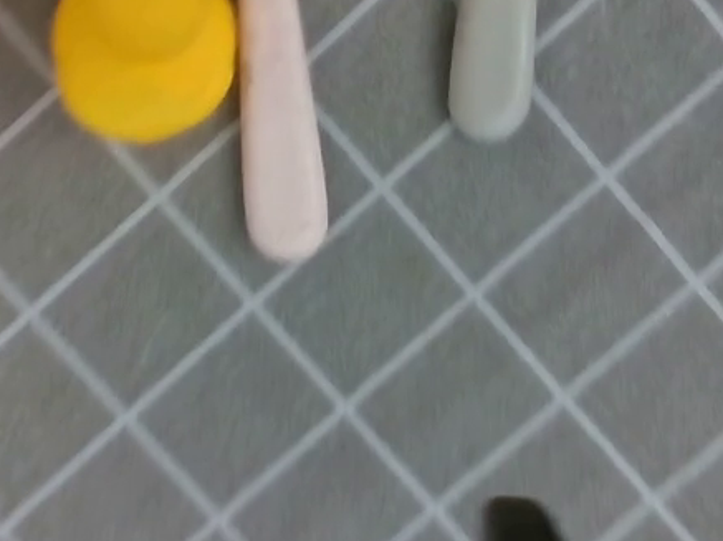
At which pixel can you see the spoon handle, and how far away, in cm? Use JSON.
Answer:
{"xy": [278, 96], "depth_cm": 28.8}

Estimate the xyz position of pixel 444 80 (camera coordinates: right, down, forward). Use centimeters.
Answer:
(2.4, -5.6, 29.7)

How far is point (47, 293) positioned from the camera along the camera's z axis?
0.301 metres

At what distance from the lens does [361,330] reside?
11.79 inches

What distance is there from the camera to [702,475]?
0.299 m

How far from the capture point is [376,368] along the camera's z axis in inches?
11.73

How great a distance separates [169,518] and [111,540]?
1.9 cm

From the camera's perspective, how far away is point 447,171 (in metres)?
0.296

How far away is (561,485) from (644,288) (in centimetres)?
6.4

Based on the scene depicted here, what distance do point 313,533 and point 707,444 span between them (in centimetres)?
12.1

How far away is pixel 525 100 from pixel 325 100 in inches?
2.29

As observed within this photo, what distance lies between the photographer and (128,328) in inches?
11.88

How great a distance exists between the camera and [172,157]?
11.81 inches

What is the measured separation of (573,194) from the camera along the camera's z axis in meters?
0.296

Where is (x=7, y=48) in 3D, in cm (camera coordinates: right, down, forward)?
(-10.4, -6.5, 29.9)
